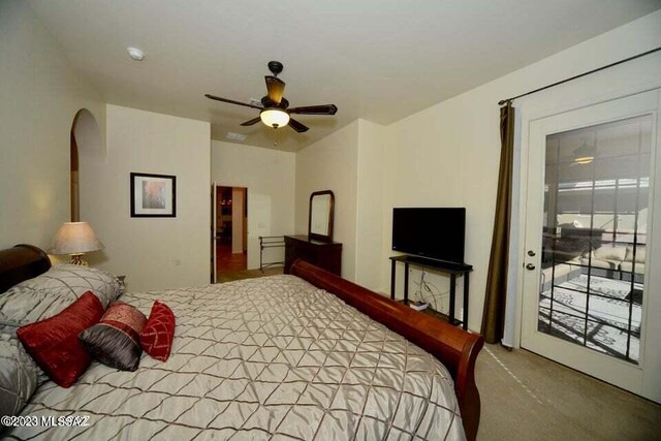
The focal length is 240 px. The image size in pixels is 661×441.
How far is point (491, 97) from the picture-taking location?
278cm

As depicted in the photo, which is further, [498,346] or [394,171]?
[394,171]

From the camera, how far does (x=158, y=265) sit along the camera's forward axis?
156 inches

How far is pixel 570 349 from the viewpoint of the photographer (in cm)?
221

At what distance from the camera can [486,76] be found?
2.69m

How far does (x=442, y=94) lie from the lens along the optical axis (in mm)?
3104

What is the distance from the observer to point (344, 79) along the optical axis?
111 inches

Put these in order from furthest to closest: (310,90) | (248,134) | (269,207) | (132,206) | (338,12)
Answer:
(269,207), (248,134), (132,206), (310,90), (338,12)

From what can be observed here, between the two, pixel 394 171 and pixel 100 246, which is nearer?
pixel 100 246

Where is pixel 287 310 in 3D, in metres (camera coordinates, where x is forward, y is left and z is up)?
(1.81, 0.32, -0.67)

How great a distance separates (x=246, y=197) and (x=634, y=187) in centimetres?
585

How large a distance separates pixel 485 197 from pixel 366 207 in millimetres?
1734

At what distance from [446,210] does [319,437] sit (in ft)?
9.10

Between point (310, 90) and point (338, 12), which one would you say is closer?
point (338, 12)

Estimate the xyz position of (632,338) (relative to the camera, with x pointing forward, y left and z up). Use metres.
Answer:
(1.94, -2.41, -0.94)

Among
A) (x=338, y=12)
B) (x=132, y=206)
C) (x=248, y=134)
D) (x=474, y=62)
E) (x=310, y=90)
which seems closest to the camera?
(x=338, y=12)

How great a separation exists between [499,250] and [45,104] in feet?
14.3

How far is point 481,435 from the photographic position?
156 centimetres

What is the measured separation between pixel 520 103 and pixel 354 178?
7.36 feet

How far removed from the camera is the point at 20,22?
173 centimetres

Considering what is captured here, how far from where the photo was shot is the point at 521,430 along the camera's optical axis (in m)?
1.60

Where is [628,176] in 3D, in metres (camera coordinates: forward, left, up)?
(1.97, -2.41, 0.36)

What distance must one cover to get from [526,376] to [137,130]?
223 inches
